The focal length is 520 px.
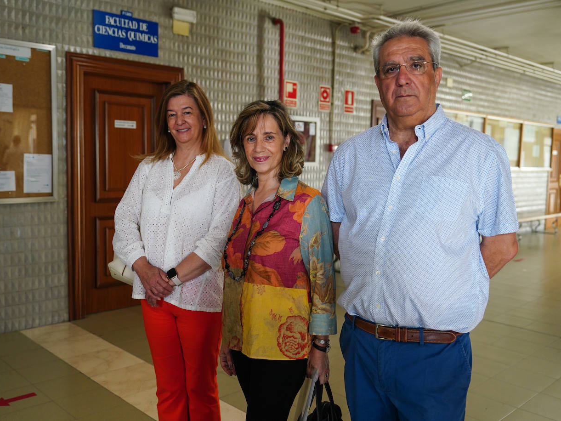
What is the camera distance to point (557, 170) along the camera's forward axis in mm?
13628

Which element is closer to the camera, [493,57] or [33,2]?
[33,2]

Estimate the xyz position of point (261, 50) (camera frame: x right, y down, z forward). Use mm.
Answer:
(-238, -1973, 6418)

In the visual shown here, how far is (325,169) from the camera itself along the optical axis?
7.55m

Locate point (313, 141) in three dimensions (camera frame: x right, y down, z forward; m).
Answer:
(0.46, -0.97, 7.28)

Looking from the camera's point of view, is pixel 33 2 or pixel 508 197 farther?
pixel 33 2

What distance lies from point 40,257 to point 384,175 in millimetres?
3958

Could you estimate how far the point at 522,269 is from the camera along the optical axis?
25.8 feet

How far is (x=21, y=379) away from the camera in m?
3.64

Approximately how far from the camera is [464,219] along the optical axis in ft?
5.53

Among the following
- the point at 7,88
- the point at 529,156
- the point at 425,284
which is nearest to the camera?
the point at 425,284

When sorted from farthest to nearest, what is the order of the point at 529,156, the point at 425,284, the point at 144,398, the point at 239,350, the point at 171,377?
1. the point at 529,156
2. the point at 144,398
3. the point at 171,377
4. the point at 239,350
5. the point at 425,284

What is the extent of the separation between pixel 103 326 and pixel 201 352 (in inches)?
110

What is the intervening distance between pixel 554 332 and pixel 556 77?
8.87 meters

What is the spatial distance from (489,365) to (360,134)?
2893mm

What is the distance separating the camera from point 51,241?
4827 mm

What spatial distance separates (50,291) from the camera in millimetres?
4858

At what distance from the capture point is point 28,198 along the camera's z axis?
15.2ft

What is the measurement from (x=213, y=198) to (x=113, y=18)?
336cm

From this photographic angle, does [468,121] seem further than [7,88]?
Yes

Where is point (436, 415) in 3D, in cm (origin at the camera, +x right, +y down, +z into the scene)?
(51, 68, 171)

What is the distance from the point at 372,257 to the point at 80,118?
156 inches

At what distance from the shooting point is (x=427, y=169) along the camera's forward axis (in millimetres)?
1727
